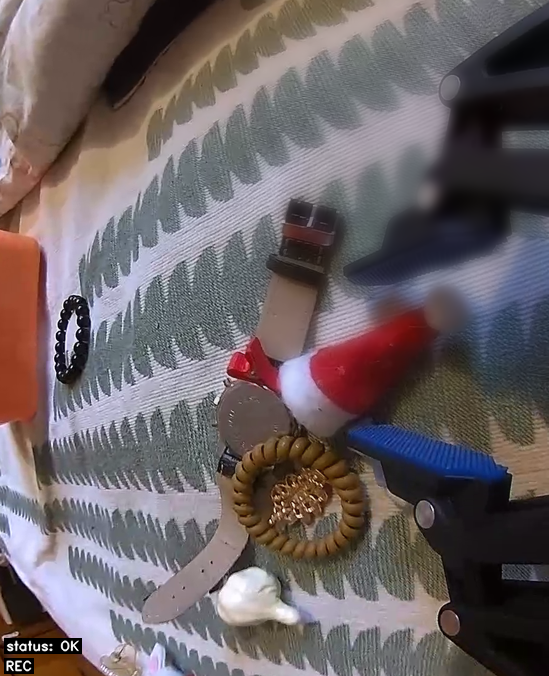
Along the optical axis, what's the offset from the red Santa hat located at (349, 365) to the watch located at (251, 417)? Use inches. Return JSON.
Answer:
{"estimate_in": 1.4}
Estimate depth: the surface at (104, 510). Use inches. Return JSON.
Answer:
{"estimate_in": 10.3}
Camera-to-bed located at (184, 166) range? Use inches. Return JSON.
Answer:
{"estimate_in": 7.1}
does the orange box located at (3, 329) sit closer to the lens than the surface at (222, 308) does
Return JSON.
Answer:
{"estimate": false}
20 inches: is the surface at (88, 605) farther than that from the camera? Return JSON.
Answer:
{"estimate": false}
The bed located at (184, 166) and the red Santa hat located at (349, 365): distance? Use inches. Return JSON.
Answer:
{"estimate_in": 5.4}
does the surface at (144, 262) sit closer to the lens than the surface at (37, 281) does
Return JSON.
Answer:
{"estimate": true}
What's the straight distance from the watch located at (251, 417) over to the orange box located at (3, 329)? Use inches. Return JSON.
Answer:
{"estimate_in": 10.5}
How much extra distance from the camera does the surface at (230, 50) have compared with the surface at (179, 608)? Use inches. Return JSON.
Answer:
{"estimate_in": 1.3}
